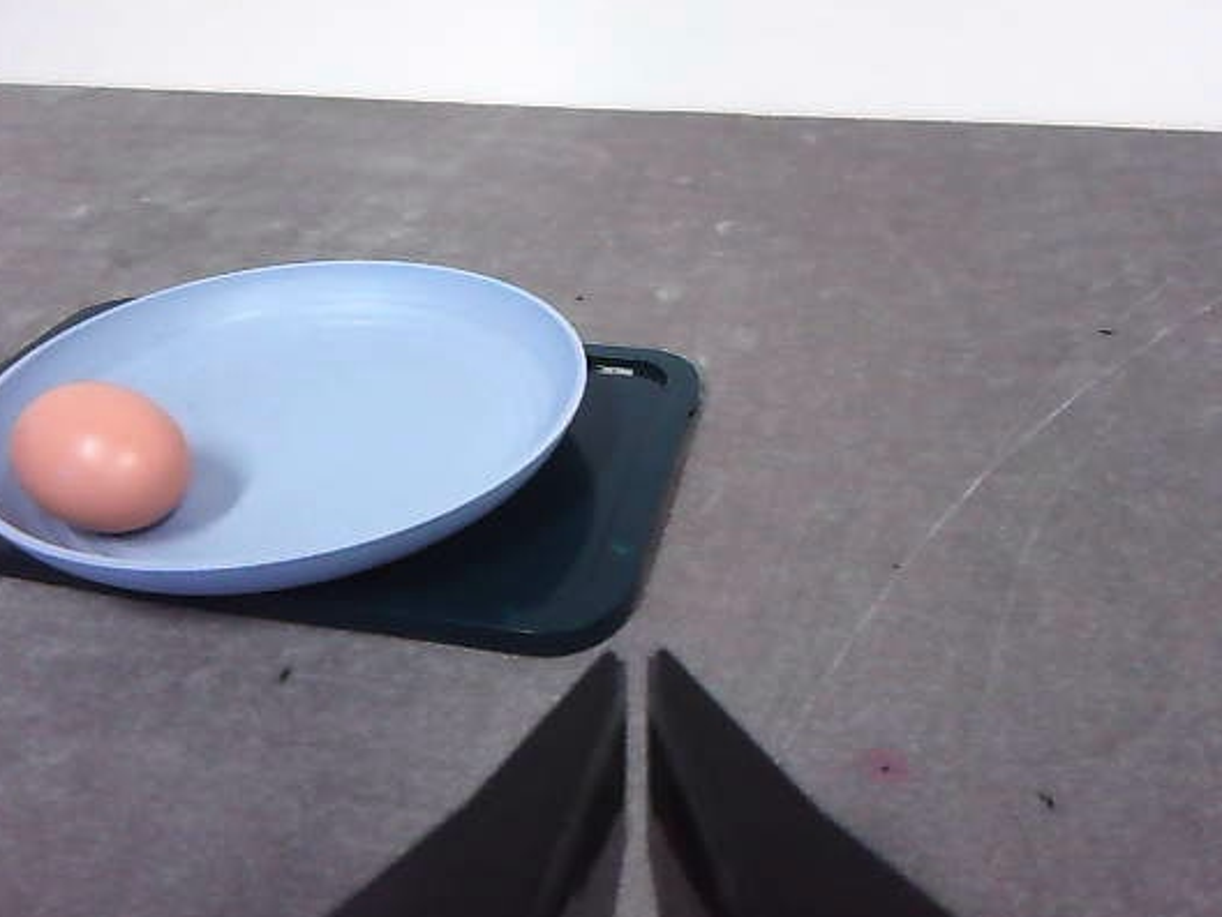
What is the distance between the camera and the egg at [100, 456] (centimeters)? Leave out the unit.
30
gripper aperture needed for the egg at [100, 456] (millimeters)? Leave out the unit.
52
